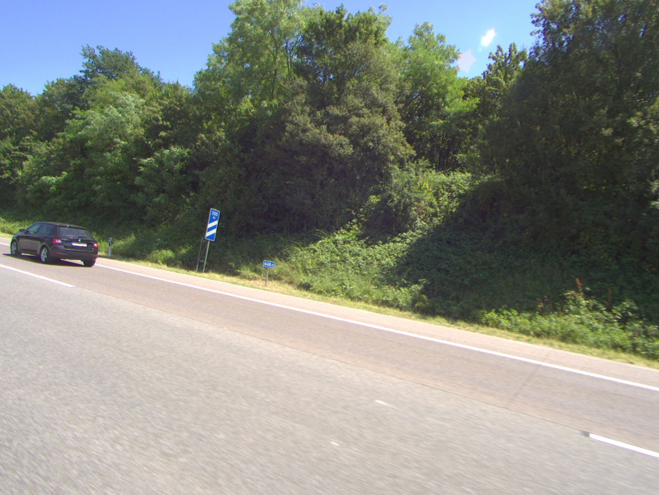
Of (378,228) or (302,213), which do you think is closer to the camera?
(378,228)

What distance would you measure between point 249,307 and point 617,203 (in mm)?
13626

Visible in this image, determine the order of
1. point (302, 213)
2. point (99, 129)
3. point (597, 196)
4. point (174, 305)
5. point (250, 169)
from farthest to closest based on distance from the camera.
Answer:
point (99, 129)
point (250, 169)
point (302, 213)
point (597, 196)
point (174, 305)

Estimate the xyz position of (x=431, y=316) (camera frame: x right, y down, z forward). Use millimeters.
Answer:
(3546, 2302, 14134)

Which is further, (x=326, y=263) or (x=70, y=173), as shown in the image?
(x=70, y=173)

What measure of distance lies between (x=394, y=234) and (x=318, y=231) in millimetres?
4594

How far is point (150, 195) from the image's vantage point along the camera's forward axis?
1137 inches

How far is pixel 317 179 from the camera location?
2232 cm

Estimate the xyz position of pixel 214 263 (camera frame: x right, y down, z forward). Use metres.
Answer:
(-6.15, 0.86, 22.37)

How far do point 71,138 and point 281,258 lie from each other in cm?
2733

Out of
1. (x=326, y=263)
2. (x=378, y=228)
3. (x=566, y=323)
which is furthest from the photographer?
(x=378, y=228)

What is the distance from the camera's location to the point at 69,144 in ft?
136

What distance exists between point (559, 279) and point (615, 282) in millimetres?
1749

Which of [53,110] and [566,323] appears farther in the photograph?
[53,110]

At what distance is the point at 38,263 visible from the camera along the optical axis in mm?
15236

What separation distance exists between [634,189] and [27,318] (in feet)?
56.5

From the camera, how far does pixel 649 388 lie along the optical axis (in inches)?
274

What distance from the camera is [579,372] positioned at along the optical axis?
297 inches

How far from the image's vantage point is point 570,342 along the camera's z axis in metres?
11.8

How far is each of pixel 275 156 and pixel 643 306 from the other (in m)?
17.6

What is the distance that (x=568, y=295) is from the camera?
1341cm

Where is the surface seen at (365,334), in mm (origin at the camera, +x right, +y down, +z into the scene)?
(773, 1815, 8798)

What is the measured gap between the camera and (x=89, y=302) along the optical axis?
28.0 feet
